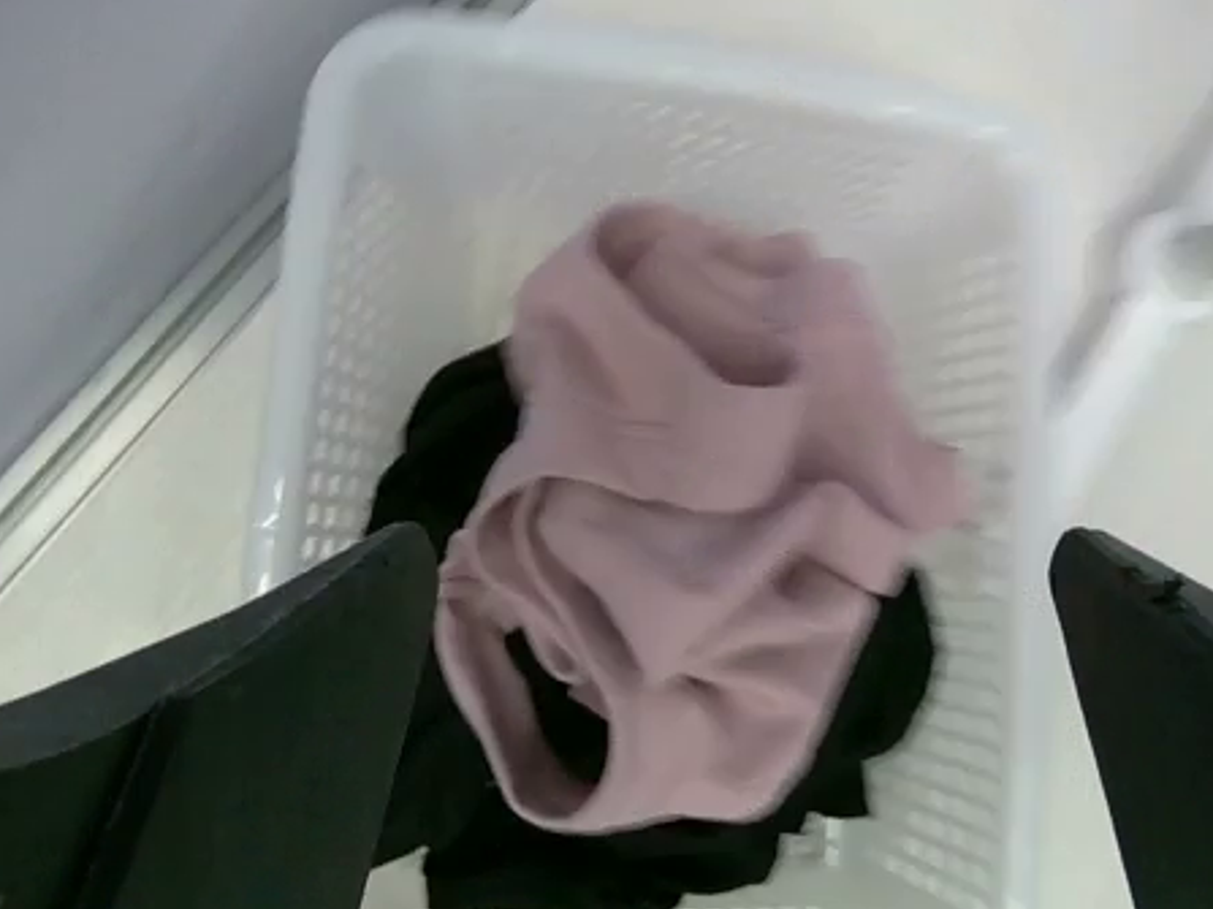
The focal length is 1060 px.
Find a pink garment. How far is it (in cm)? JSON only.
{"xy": [698, 516], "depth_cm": 32.5}
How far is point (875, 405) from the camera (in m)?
0.357
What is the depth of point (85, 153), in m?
0.342
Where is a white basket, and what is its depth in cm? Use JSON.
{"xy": [465, 137], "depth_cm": 39.2}
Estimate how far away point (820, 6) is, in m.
0.495
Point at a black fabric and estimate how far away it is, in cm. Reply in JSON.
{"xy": [487, 858], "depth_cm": 38.4}
